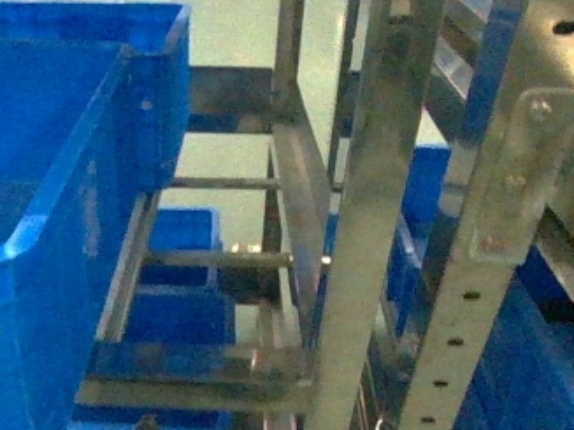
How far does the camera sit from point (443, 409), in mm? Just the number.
595
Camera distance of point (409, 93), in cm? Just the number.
40.3
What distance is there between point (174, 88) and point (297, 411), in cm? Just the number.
47.4
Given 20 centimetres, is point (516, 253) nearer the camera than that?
No
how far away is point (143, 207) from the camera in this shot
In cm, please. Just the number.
82.8
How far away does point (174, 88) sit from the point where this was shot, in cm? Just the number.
88.3
